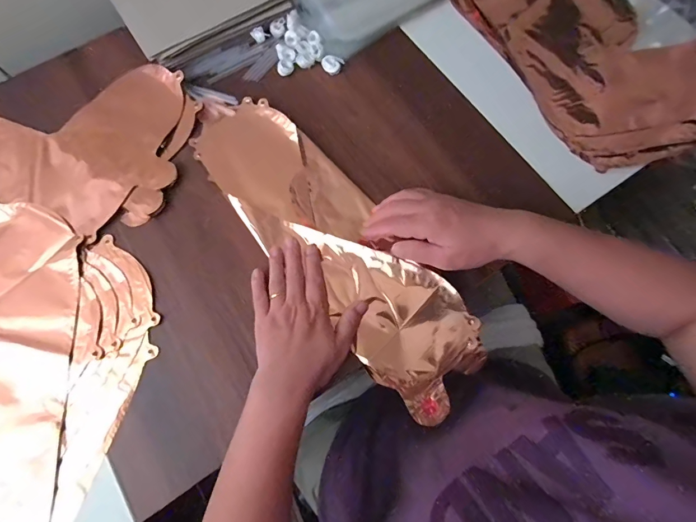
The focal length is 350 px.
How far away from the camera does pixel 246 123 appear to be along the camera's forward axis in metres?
0.44

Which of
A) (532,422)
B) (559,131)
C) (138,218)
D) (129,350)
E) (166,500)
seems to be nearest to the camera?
(532,422)

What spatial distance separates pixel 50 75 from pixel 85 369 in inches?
16.01

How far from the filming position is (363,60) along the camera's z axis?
19.10 inches

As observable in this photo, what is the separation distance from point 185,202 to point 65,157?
0.521ft

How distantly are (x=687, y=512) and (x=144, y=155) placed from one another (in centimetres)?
55.6

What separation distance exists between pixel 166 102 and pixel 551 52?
1.699 feet

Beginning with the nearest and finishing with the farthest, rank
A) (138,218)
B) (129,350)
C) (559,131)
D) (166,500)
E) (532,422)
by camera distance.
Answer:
1. (532,422)
2. (166,500)
3. (129,350)
4. (138,218)
5. (559,131)

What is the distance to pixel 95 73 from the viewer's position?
474 mm

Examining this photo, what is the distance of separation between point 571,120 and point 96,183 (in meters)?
0.59

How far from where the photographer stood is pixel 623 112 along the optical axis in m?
0.45

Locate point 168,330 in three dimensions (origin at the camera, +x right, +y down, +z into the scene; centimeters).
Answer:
(-19.2, 7.5, 37.8)

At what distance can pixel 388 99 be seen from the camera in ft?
1.54

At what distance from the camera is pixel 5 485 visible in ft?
1.10

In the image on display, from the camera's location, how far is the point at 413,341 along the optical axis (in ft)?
1.21

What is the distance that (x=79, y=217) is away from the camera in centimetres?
40.8

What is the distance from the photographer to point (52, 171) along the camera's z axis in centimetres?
42.3

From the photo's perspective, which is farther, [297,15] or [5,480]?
[297,15]

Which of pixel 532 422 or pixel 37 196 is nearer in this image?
pixel 532 422

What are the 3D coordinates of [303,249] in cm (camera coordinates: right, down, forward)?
(-5.0, -1.3, 39.6)

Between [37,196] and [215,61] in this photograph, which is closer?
[37,196]

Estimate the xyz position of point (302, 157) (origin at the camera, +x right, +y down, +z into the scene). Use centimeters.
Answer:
(-5.4, -12.4, 42.5)

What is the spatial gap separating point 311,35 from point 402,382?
458 mm
